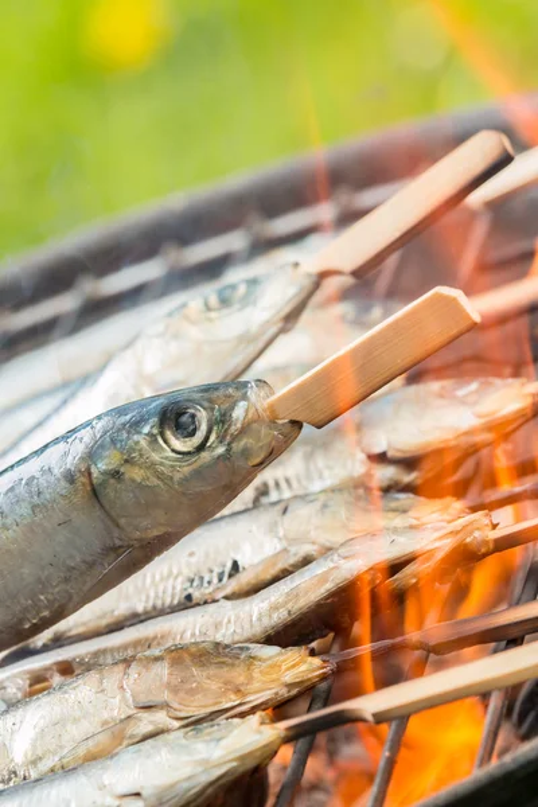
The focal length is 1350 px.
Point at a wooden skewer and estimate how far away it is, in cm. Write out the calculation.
Position in the image: (374, 359)
Edge pixels: (275, 418), (468, 303)
Apparent size = √((468 - 275)² + (418 - 303)²) = 225 px
Physical size ≈ 4.1 cm
Depth = focal length · physical size / apparent size = 1350 · 4.1 / 225 = 24.6 cm
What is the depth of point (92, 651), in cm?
30.2
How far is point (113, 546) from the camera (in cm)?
26.5
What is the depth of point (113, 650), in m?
0.301
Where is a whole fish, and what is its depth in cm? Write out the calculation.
Position in the image: (249, 556)
Edge pixels: (19, 648), (455, 499)
Apparent size = √((455 - 19)² + (648 - 499)²) = 461 px
Physical size ≈ 10.9 cm
Depth = focal length · physical size / apparent size = 1350 · 10.9 / 461 = 31.9 cm
